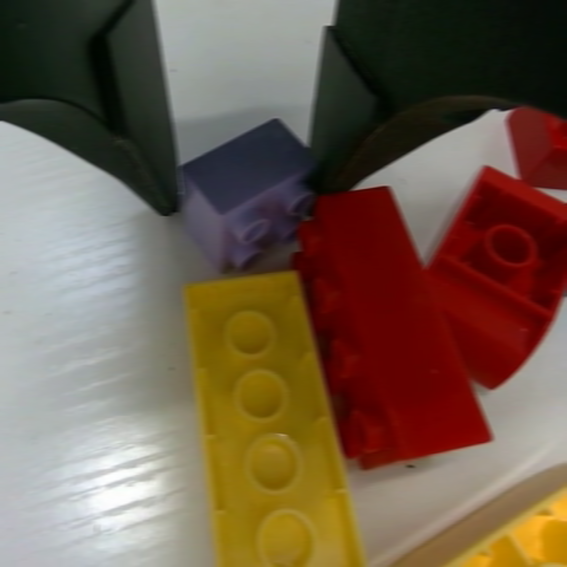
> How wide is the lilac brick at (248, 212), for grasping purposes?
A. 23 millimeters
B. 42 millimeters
B
